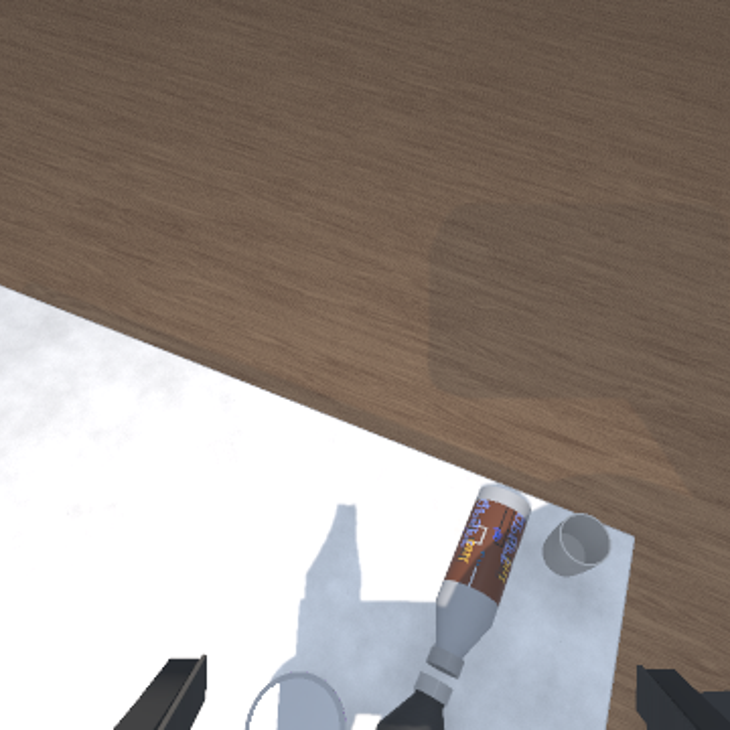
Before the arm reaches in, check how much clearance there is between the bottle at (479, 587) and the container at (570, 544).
0.024 m.
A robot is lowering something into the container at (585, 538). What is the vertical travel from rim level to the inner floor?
0.053 m.
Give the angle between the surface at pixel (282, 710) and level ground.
0 deg.
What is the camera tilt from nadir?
32 deg.
